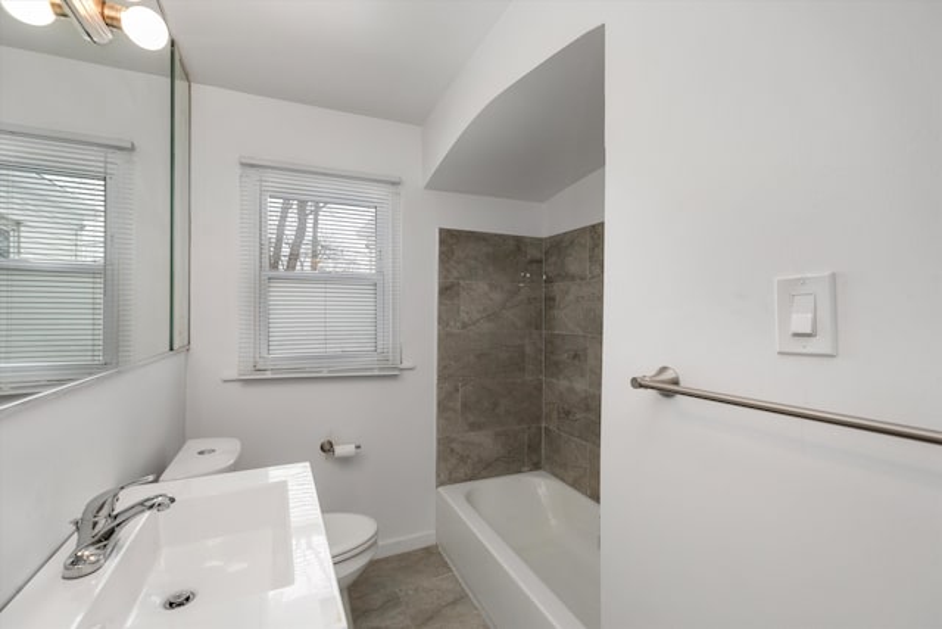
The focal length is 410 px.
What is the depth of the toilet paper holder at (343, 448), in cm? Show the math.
Edges: (319, 446), (359, 451)
Actual span ~ 21.4 cm
Apparent span = sqrt((359 - 319)**2 + (451 - 446)**2) = 40 px
Depth = focal length * actual span / apparent span = 410 * 21.4 / 40 = 219.3 cm
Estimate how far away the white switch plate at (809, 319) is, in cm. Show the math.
Edges: (807, 274), (807, 355)
Actual span ~ 13.0 cm
Apparent span = 355 - 274 = 81 px
Depth = focal length * actual span / apparent span = 410 * 13.0 / 81 = 65.8 cm
